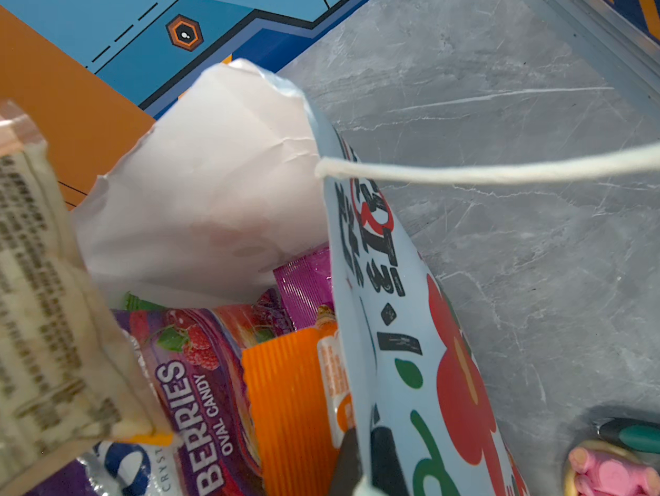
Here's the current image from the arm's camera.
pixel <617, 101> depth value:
12 inches.
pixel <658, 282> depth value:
10 inches.
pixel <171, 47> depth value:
21 inches.
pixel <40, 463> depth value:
4 inches.
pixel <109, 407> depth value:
4 inches.
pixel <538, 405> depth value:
10 inches.
